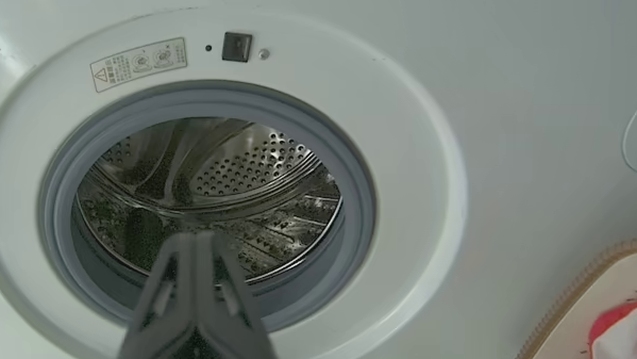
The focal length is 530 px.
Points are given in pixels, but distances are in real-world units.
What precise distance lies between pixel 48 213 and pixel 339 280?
1.050 feet

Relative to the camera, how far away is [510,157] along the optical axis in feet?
1.680

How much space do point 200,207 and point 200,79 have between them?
0.568 metres

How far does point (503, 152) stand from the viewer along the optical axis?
0.508m

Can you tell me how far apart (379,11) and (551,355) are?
39.6 centimetres

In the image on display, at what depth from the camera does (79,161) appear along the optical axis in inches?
17.61

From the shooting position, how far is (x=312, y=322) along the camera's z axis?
0.628 meters

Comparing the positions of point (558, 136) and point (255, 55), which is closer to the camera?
point (255, 55)

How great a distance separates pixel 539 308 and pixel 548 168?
0.195 meters

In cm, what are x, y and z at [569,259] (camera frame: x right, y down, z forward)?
(25.1, 8.3, 60.3)

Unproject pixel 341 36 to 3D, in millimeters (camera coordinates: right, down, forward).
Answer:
(15, -110, 429)

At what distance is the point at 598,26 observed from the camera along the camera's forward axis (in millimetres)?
458

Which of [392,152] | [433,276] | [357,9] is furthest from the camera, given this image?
[433,276]

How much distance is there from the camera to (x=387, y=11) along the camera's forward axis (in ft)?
1.361

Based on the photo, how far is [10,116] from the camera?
0.410m

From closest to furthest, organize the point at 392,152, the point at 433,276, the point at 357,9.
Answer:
1. the point at 357,9
2. the point at 392,152
3. the point at 433,276

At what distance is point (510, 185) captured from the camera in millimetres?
531

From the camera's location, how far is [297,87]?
456 mm

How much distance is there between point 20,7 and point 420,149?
0.356 metres

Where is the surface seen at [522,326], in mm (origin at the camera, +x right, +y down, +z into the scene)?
(228, 169, 657)

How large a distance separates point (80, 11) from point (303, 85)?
18.8 cm

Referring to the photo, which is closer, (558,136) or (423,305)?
(558,136)
